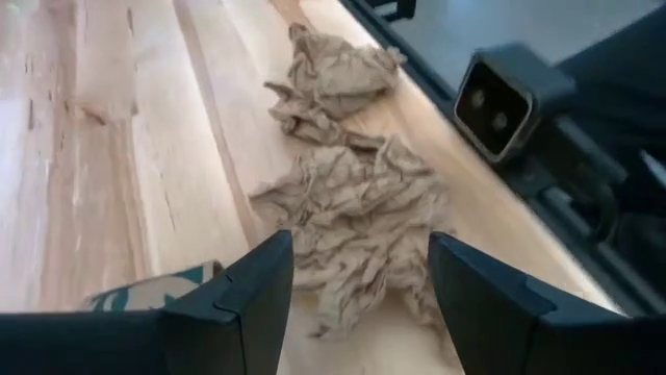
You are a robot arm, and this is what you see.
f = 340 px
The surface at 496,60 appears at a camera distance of 16.4 cm.
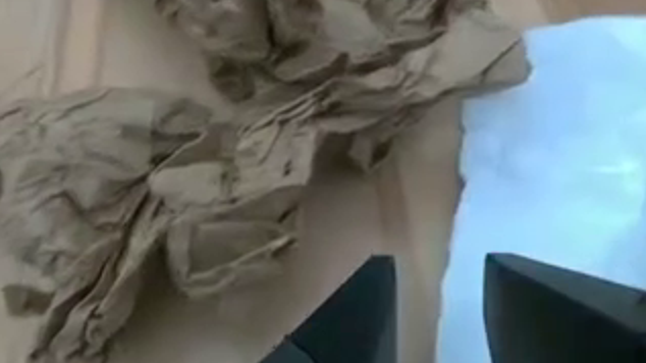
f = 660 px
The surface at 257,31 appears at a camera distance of 14.0 cm.
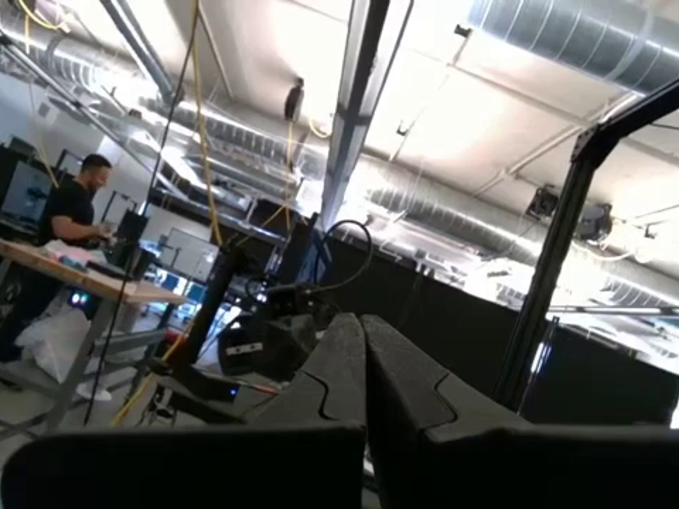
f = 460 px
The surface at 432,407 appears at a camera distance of 6.4 cm.
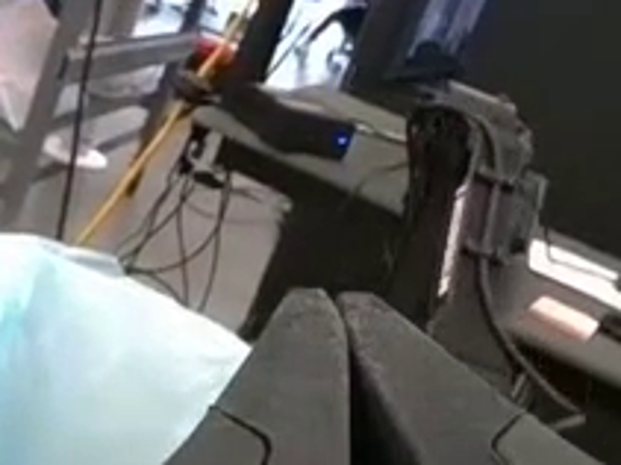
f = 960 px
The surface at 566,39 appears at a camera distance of 260.3 cm.
